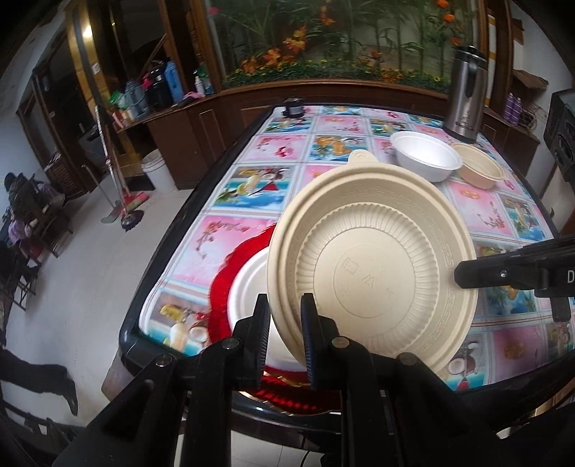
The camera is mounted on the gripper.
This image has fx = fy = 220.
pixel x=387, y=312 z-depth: 5.8 inches.
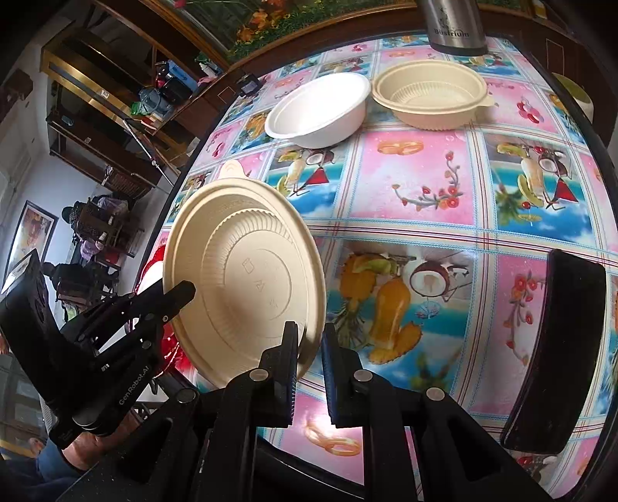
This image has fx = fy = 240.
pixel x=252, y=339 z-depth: 6.9 inches.
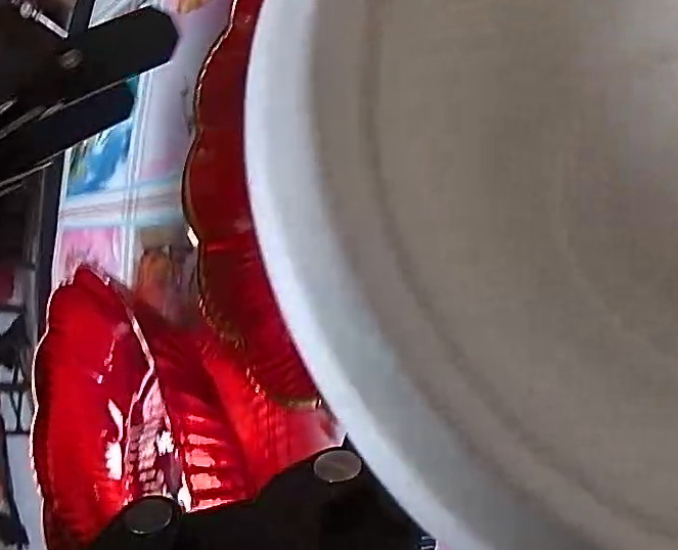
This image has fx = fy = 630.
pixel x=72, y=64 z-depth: 6.0 inches.
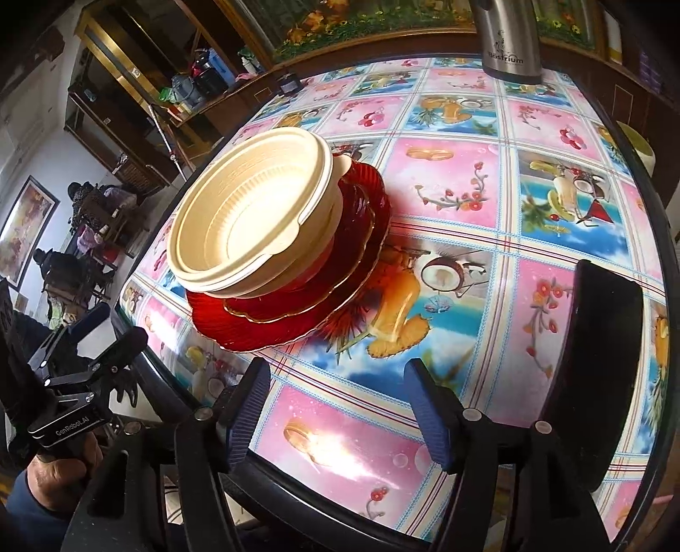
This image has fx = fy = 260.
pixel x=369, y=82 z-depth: 17.2 inches.
